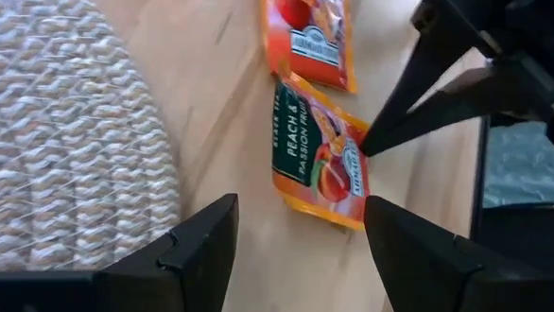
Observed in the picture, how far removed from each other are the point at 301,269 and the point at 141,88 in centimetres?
10.0

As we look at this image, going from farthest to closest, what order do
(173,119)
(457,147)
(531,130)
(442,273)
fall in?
(531,130), (457,147), (173,119), (442,273)

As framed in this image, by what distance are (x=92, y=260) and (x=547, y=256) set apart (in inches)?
83.13

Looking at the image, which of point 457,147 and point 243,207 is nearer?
point 243,207

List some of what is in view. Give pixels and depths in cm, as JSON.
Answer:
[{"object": "orange sachet", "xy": [318, 146], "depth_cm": 13.8}]

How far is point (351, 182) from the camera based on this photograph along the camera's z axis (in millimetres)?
150

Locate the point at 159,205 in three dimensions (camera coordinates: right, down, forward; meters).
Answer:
(-0.038, 0.016, 0.100)

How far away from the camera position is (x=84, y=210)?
3.45 inches

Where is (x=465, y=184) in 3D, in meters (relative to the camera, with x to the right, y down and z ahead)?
(0.159, 0.024, 0.255)

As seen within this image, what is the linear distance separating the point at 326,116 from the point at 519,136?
2488mm

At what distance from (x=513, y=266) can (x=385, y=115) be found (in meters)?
0.106

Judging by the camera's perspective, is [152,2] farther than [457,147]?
No

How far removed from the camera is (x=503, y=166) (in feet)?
6.581

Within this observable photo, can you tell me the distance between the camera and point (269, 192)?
0.436 feet

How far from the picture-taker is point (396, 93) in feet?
0.497

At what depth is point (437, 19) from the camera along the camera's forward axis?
0.426 ft

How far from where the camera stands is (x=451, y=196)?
23.7 cm

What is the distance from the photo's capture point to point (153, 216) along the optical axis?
0.323ft
